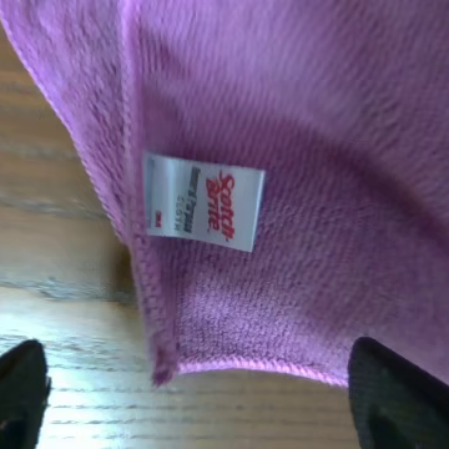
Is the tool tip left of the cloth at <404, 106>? Yes
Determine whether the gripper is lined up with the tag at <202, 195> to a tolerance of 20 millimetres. No
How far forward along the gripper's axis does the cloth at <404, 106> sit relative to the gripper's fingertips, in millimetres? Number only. 45
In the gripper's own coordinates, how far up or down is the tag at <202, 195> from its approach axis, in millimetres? 32 up
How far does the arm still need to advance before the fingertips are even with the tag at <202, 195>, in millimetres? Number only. 32
